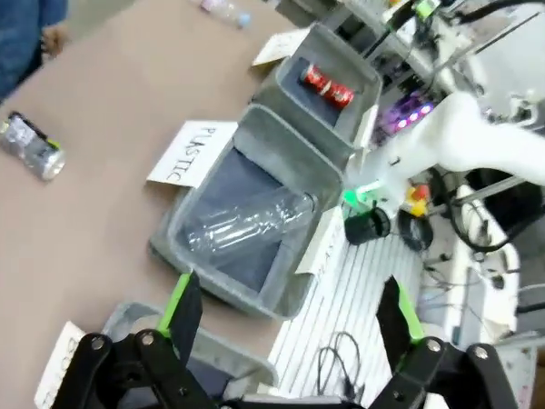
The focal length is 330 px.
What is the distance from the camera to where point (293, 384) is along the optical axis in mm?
643

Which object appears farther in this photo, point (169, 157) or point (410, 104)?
point (410, 104)

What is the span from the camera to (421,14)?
406mm

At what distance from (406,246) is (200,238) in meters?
0.74

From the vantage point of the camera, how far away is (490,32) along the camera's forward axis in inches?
76.65

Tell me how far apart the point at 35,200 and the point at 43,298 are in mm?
140

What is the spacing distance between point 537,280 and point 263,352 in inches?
113.12

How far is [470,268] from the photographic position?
37.15 inches

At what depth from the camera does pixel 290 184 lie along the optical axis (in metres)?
0.62

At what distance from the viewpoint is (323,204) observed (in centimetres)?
59.2

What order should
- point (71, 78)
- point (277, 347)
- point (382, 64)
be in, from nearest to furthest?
1. point (71, 78)
2. point (277, 347)
3. point (382, 64)

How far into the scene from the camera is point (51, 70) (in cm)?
44.5

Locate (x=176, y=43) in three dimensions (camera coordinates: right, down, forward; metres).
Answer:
(-0.193, -0.328, 0.596)

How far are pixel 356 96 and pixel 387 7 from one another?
1359mm

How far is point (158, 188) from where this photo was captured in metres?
0.49

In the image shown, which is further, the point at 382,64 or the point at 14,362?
the point at 382,64

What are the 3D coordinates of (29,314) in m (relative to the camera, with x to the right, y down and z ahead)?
(-0.326, 0.149, 0.340)

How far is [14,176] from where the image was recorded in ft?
1.24

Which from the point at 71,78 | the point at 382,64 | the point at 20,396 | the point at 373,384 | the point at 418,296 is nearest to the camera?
the point at 20,396

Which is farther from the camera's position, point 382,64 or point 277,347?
point 382,64

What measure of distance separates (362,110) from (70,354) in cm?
74.5

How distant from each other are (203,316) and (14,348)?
29.1 cm

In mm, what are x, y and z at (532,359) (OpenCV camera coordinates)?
(531, 314, 463)
